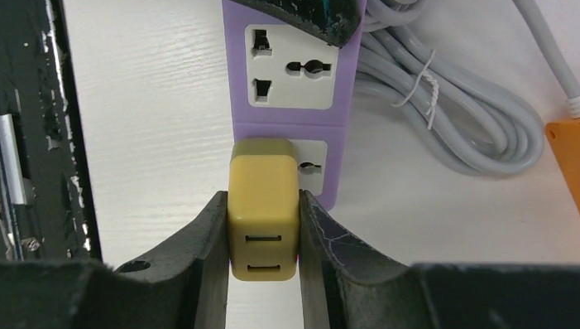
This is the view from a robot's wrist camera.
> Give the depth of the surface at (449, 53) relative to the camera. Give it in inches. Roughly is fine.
9 in
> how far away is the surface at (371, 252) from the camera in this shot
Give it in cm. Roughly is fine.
9 cm
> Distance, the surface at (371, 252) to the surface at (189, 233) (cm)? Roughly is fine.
5 cm
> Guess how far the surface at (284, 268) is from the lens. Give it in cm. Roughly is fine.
14 cm
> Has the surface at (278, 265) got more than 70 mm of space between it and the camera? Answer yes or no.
yes
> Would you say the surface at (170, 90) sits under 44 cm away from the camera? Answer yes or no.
yes
